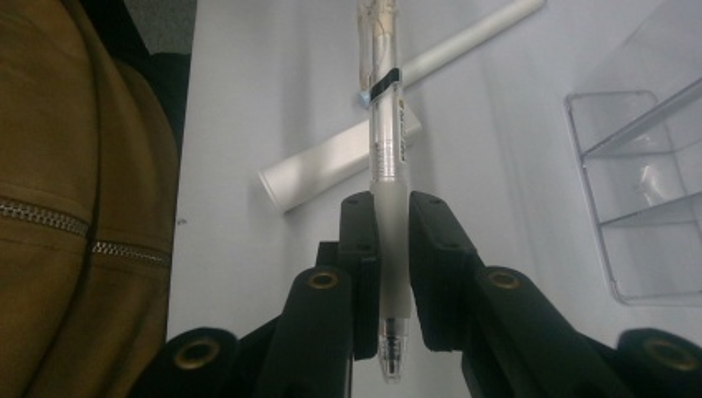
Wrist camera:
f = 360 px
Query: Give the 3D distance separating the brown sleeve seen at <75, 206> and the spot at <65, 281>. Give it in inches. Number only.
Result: 1.5
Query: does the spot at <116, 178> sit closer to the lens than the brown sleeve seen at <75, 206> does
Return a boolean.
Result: false
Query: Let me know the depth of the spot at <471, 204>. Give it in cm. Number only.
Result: 20.2
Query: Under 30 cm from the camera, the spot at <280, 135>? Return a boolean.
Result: true
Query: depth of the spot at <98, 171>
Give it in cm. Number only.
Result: 21.3
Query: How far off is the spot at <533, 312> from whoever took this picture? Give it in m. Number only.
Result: 0.059
